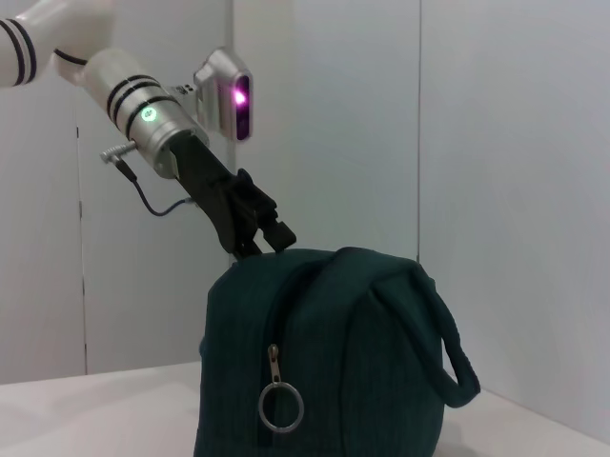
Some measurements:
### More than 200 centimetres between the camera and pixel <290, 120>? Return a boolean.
false

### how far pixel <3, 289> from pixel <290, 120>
82 centimetres

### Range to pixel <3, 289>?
133 centimetres

